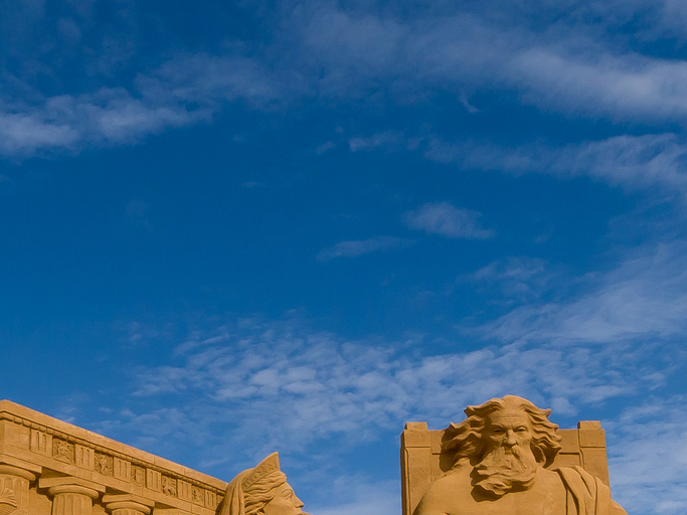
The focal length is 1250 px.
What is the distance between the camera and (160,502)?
569 inches

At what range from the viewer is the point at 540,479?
24.7ft

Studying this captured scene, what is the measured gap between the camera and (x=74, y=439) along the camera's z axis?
1365 cm

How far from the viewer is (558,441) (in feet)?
25.5

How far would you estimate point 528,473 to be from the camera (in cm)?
747

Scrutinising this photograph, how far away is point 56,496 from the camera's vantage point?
13380 millimetres

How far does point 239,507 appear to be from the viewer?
7.49 meters

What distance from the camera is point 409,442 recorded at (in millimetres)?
8583
